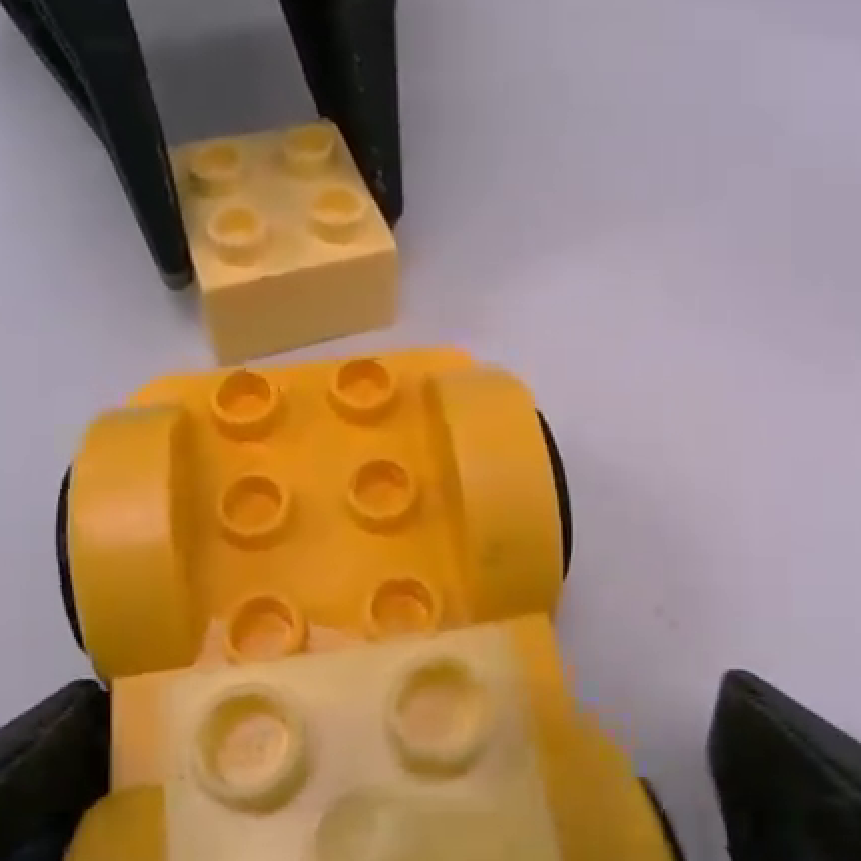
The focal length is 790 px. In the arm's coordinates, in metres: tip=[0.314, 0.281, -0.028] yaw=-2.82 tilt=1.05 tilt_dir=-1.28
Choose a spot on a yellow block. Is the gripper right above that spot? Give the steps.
Yellow block: at (293, 249)
Where the gripper would land: (414, 721)
Offset right in the image ≈ -0.021 m
Offset up in the image ≈ 0.071 m
Image right, in the arm's axes = (cos(yaw), sin(yaw)) = (cos(-2.82), sin(-2.82)) = (-0.949, -0.316)
Image up, in the arm's axes = (-sin(yaw), cos(yaw)) = (0.316, -0.949)
Move = offset right × image right + offset up × image up = -0.021 × (-0.949, -0.316) + 0.071 × (0.316, -0.949) = (0.042, -0.061) m
New position = tip + move = (0.314, 0.281) + (0.042, -0.061) = (0.356, 0.220) m
Length of the move = √(0.042² + (-0.061)²) = 0.074 m
Lined up (within 0.02 m)? 0.074 ≥ 0.02, so no
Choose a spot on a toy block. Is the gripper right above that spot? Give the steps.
Toy block: at (267, 513)
Where the gripper would land: (414, 721)
Offset right in the image ≈ -0.020 m
Offset up in the image ≈ 0.023 m
Image right, in the arm's axes = (cos(yaw), sin(yaw)) = (cos(-2.82), sin(-2.82)) = (-0.949, -0.316)
Image up, in the arm's axes = (-sin(yaw), cos(yaw)) = (0.316, -0.949)
Move = offset right × image right + offset up × image up = -0.020 × (-0.949, -0.316) + 0.023 × (0.316, -0.949) = (0.026, -0.016) m
New position = tip + move = (0.314, 0.281) + (0.026, -0.016) = (0.340, 0.265) m
Length of the move = √(0.026² + (-0.016)²) = 0.031 m
Lined up (within 0.02 m)? 0.031 ≥ 0.02, so no
